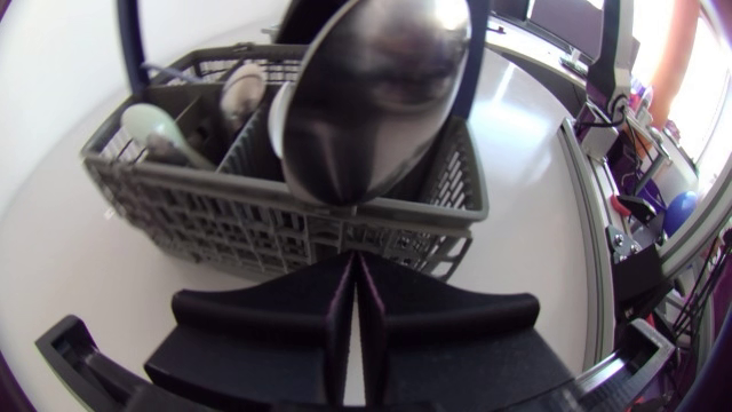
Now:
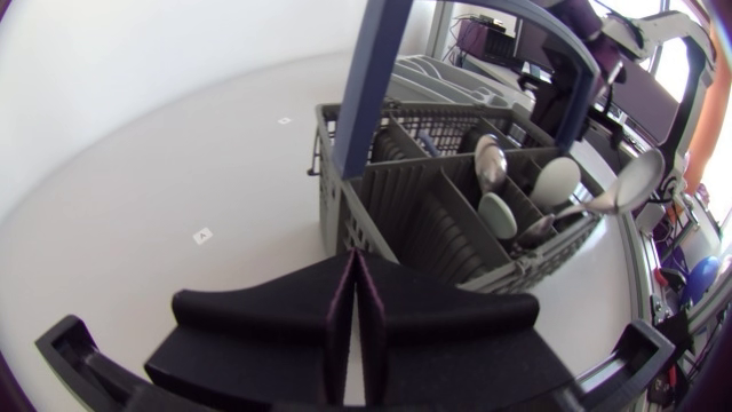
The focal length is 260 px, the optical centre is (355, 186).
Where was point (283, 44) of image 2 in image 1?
[197, 25]
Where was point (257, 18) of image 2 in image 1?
[168, 8]
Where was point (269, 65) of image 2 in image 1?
[186, 49]
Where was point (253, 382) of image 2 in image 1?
on the gripper
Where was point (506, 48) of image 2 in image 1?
out of view
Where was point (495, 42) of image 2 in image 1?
out of view
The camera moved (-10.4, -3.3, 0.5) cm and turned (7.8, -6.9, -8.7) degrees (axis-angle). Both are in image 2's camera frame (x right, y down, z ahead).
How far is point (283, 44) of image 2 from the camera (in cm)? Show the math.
In image 1: (197, 25)
Lens distortion: too large to triangulate
Depth ≈ 61.1 cm
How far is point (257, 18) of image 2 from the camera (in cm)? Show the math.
In image 1: (168, 8)
Lens distortion: too large to triangulate
Depth ≈ 50.5 cm
